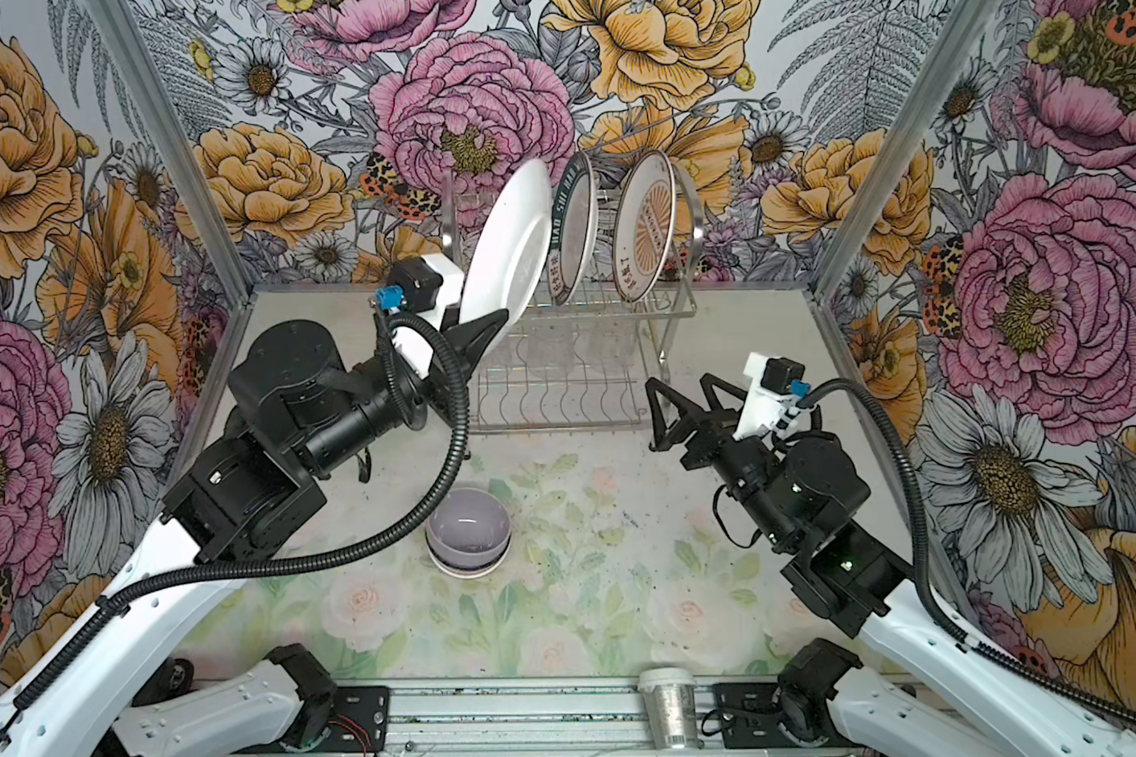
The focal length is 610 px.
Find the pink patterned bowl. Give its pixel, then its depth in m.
(454, 572), 0.807 m
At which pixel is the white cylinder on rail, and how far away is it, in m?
(671, 706), 0.722 m
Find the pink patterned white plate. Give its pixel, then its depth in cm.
(641, 223), 86.3 cm
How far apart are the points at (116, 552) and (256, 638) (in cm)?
25.5
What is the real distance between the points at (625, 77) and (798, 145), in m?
0.339
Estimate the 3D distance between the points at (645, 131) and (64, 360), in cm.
92.1
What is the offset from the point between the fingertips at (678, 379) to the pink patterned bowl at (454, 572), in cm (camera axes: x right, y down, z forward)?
-26.9, 26.0, 9.3
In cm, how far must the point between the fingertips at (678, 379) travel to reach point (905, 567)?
27.9
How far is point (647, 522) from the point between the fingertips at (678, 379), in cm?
31.2
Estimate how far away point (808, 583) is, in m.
0.550
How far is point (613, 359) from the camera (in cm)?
104.1
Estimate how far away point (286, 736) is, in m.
0.642
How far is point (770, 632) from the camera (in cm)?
82.6
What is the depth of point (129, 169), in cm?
92.5
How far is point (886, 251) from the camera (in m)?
1.088
